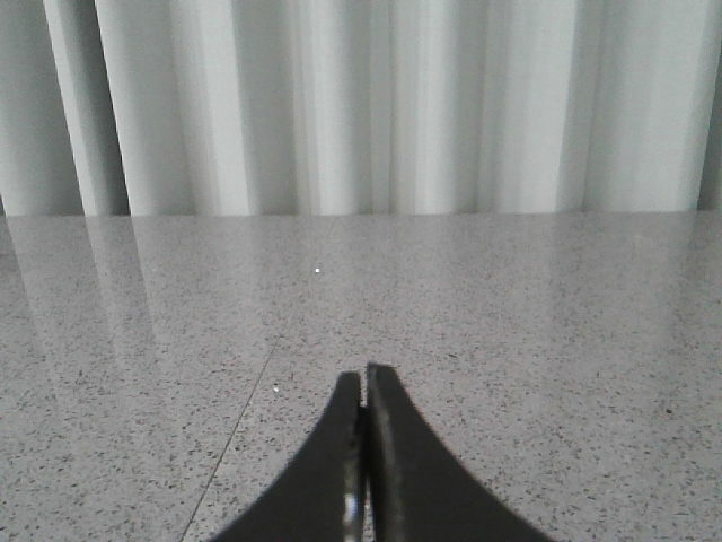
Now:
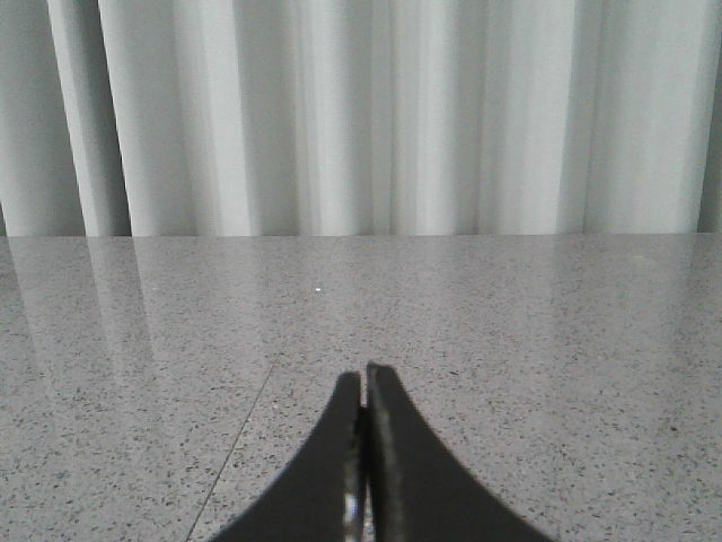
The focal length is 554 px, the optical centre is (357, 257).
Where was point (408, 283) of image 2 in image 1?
[408, 264]
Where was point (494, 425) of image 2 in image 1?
[492, 407]
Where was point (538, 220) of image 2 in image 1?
[538, 199]
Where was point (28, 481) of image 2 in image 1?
[33, 465]
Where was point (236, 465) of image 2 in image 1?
[237, 448]
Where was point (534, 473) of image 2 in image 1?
[530, 456]
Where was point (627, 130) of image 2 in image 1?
[629, 107]
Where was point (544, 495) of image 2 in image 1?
[540, 477]
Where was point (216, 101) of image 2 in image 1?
[212, 78]
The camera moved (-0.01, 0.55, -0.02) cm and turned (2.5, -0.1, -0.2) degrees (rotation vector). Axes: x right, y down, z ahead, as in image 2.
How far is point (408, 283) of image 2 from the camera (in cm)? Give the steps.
Same point in image 1: (408, 264)
Lens distortion: small
Without the rotation = (408, 264) rotated by (-2.5, 0.1, 0.2) degrees = (409, 288)
Shift in y = 288 - 283 = 5 px, too small to triangulate
Depth ~ 53.2 cm
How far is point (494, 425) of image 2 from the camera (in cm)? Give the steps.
Same point in image 1: (492, 407)
Lens distortion: small
Without the rotation = (492, 407) rotated by (-2.5, 0.1, 0.2) degrees = (494, 434)
Shift in y = 434 - 425 = 9 px, too small to triangulate
Depth ~ 31.0 cm
